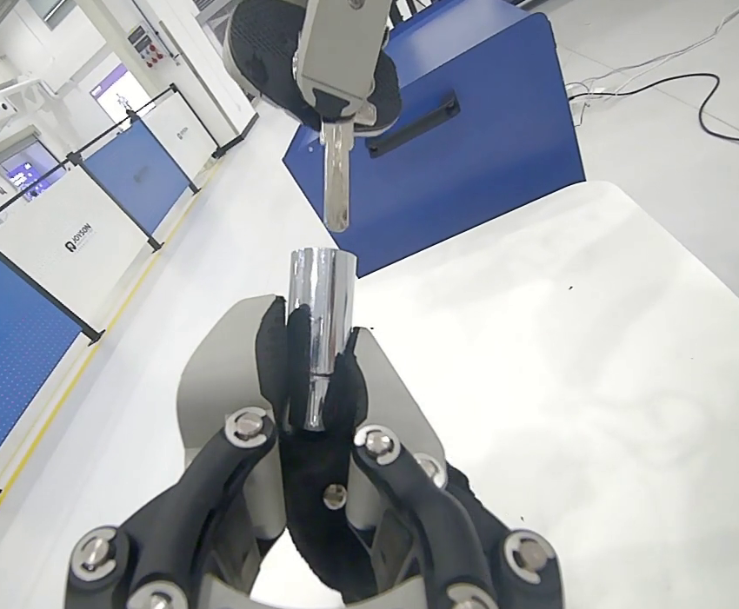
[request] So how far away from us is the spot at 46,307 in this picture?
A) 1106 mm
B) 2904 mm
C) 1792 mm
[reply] B) 2904 mm
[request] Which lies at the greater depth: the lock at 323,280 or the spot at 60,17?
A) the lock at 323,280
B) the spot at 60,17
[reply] B) the spot at 60,17
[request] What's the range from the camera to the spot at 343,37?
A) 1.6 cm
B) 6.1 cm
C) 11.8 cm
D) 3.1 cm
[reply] C) 11.8 cm
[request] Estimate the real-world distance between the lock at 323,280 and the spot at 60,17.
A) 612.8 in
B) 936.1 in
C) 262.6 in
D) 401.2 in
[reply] C) 262.6 in
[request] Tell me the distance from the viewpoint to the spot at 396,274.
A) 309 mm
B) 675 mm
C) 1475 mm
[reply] B) 675 mm
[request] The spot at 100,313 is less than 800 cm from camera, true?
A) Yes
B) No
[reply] A) Yes
